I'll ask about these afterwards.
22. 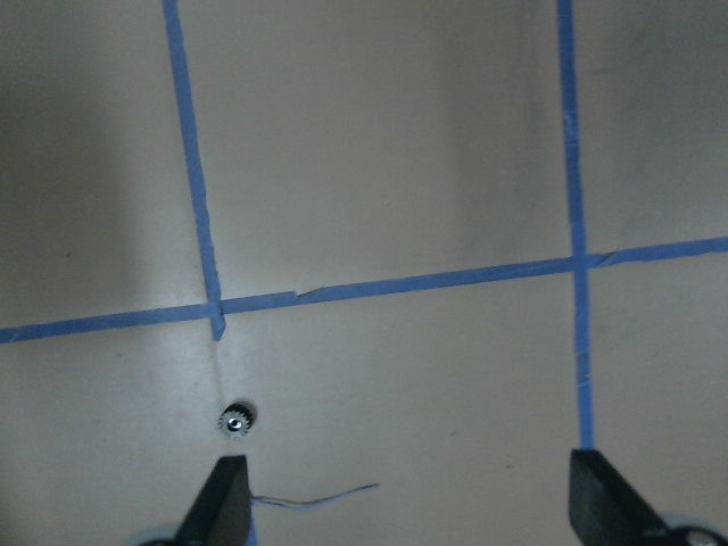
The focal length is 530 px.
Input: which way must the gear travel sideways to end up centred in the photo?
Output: right
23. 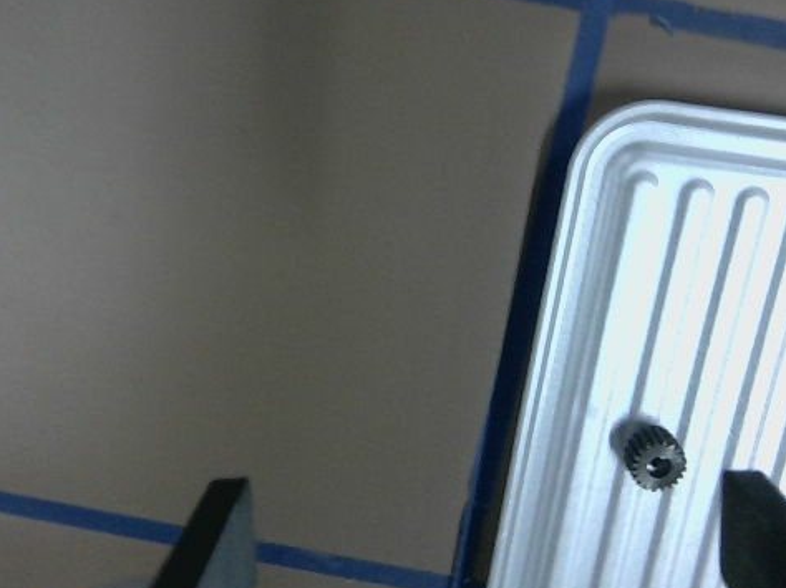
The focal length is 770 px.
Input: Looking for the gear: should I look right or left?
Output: right
